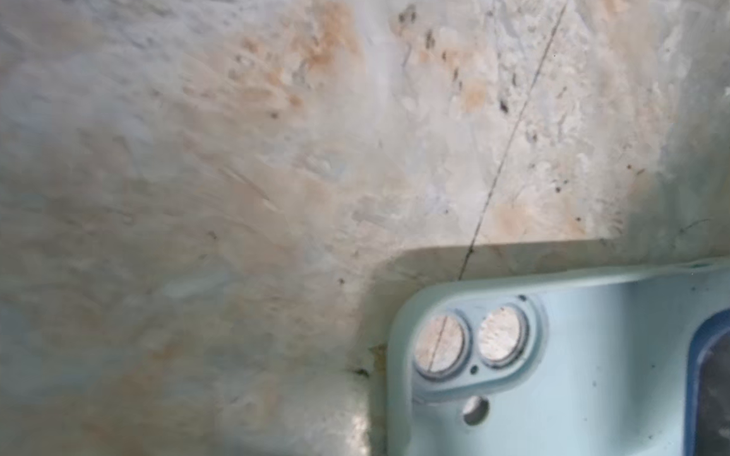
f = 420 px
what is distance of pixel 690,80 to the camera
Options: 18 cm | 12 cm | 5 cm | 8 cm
12 cm
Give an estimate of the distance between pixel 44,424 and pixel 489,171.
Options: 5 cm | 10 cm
10 cm
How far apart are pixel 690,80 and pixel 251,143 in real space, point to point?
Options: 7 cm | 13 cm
13 cm
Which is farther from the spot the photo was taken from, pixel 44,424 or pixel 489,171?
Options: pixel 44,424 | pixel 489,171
pixel 489,171
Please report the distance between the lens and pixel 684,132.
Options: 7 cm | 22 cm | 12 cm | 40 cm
12 cm
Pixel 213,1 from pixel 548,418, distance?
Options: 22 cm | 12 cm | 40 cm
12 cm
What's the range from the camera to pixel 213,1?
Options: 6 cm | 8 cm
8 cm
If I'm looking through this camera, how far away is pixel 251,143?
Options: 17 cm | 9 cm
9 cm
